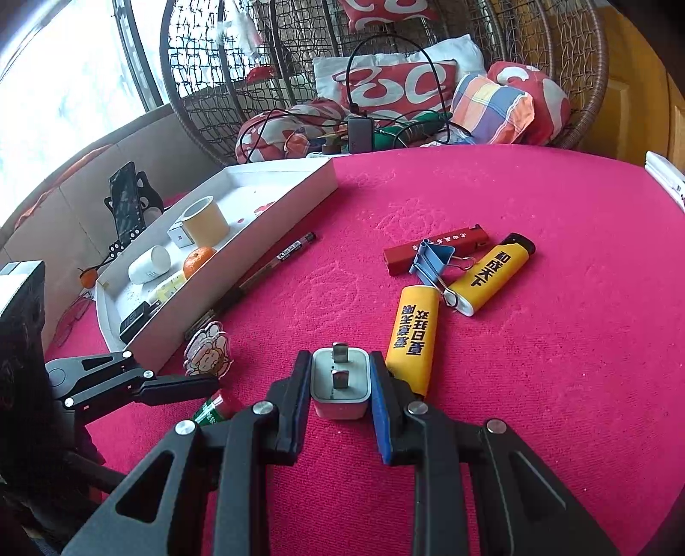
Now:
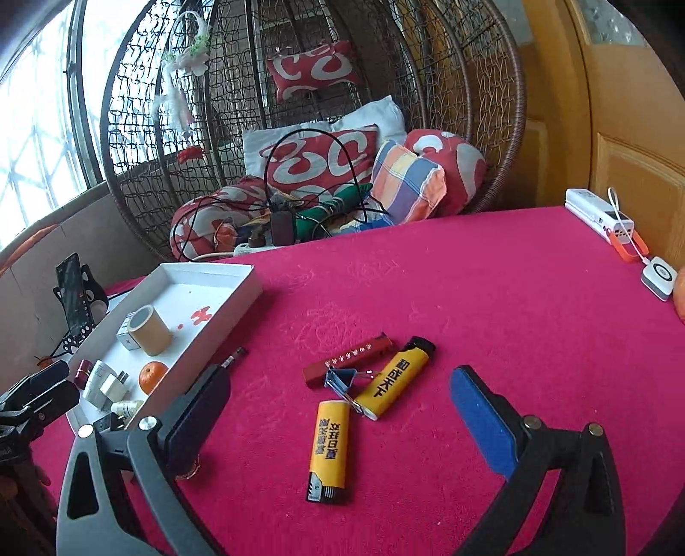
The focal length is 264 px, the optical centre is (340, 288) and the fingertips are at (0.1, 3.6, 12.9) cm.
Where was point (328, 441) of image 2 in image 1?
[413, 331]
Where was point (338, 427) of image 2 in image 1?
[426, 315]
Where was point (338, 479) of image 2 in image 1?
[421, 380]
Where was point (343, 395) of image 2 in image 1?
[434, 281]
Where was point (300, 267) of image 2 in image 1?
[380, 168]
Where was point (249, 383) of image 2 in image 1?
[316, 268]
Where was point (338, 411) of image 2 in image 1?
[427, 298]
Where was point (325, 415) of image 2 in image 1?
[410, 300]
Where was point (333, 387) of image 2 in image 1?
[421, 272]
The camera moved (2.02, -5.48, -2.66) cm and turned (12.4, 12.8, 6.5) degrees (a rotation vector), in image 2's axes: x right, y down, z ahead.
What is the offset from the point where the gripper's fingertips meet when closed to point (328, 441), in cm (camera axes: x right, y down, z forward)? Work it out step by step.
In image 1: (413, 331)
Lens distortion: too large to triangulate
Depth ≈ 15.6 cm
Right of the camera ≈ -0.8 cm
Down from the camera ≈ 10.3 cm
From the fingertips = (right, down, depth) - fingertips = (-0.8, 10.3, 15.6) - (0.1, 3.6, 12.9) = (-0.9, 6.7, 2.7) cm
If I closed now, would that point be between the fingertips? no
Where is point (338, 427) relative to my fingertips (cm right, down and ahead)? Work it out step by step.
In image 1: (426, 315)
Lens distortion: too large to triangulate
Depth ≈ 16.5 cm
Right of the camera ≈ -0.2 cm
Down from the camera ≈ 9.6 cm
From the fingertips = (right, down, depth) - fingertips = (-0.2, 9.6, 16.5) - (0.1, 3.6, 12.9) = (-0.3, 6.0, 3.6) cm
If I closed now, would that point be between the fingertips? no
